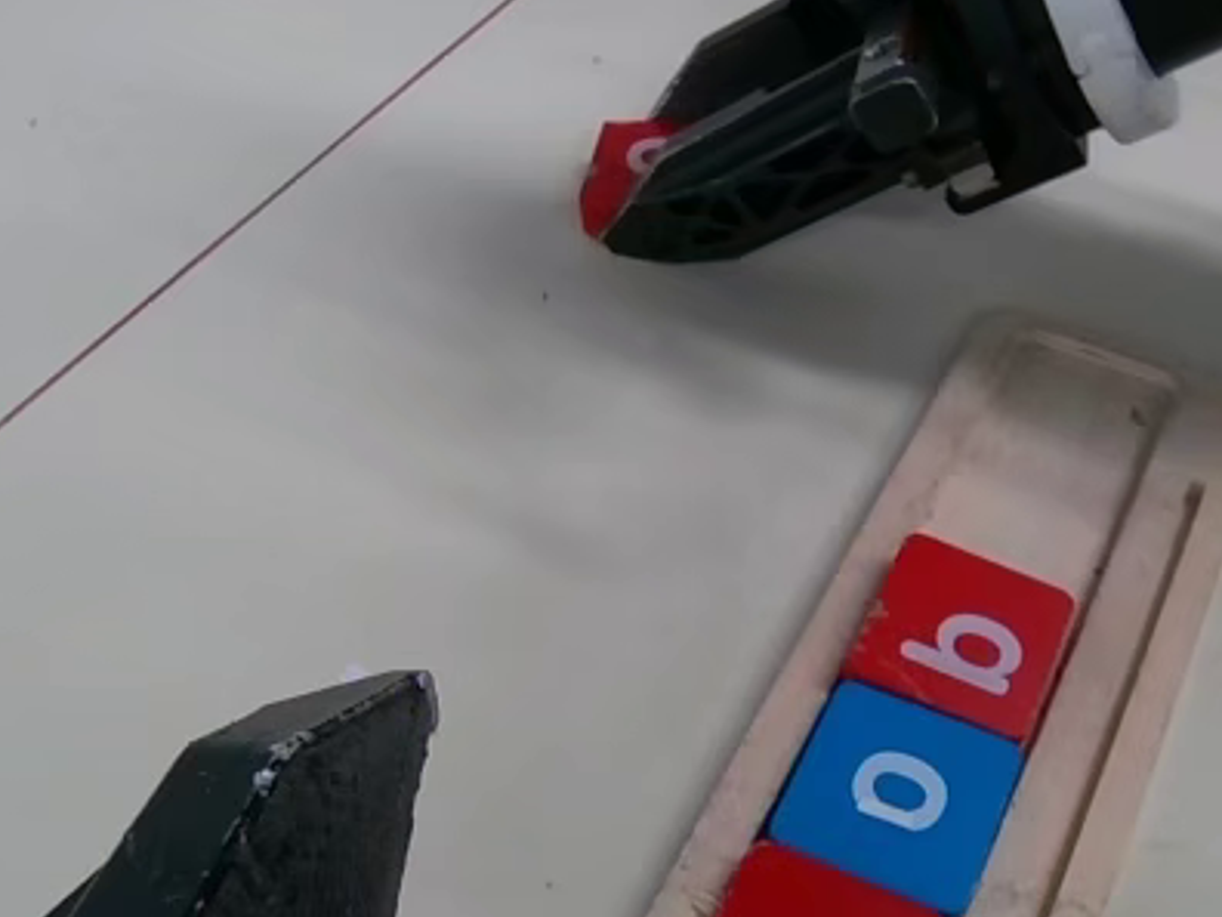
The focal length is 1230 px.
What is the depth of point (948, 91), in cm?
21.8
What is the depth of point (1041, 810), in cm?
18.7
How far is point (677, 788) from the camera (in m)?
0.19
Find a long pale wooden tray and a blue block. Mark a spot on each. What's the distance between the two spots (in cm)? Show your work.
Long pale wooden tray: pixel (1059, 455), depth ≈ 22.9 cm
Blue block: pixel (896, 795), depth ≈ 18.2 cm
Offset in the image plane ≈ 6.8 cm
Depth offset = 22.9 − 18.2 = 4.7 cm
Distance = √(offset in the image plane² + depth offset²) = √(6.8² + 4.7²) = 8.3 cm
